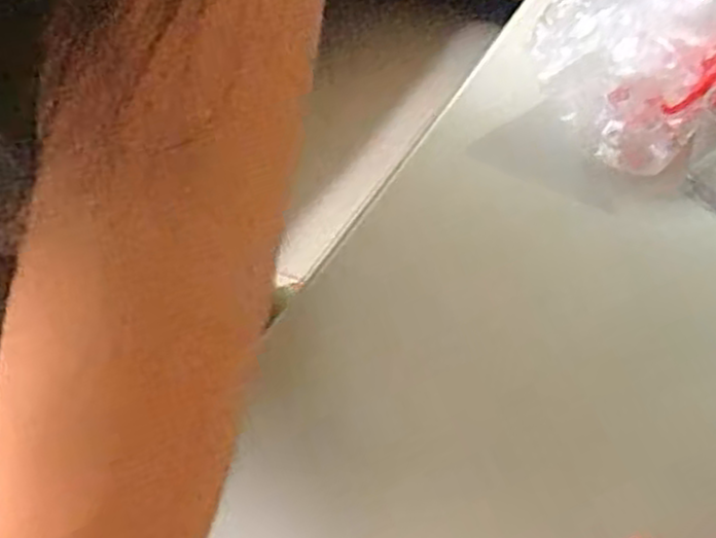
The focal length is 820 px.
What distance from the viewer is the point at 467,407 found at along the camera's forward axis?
29.61 inches

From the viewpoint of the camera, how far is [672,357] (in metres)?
0.643

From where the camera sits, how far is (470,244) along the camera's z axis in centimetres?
78.8

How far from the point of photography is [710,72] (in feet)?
1.979

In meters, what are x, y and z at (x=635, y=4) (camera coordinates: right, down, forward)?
(0.218, -0.208, 0.607)

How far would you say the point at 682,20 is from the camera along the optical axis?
2.047 ft

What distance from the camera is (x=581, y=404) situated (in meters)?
0.693

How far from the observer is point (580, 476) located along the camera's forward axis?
2.226 feet

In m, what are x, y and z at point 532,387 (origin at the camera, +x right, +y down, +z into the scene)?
(0.158, 0.106, 0.735)

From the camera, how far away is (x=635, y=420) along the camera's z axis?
66.1cm

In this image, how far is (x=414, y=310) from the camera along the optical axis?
804 millimetres

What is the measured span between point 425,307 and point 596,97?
0.926 feet

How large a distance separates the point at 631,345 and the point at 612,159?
0.169m

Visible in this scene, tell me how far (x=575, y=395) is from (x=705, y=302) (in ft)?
0.460

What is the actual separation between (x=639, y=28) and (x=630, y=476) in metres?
0.363

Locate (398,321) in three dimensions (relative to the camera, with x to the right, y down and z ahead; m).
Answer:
(0.042, 0.050, 0.807)

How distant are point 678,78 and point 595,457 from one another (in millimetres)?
317
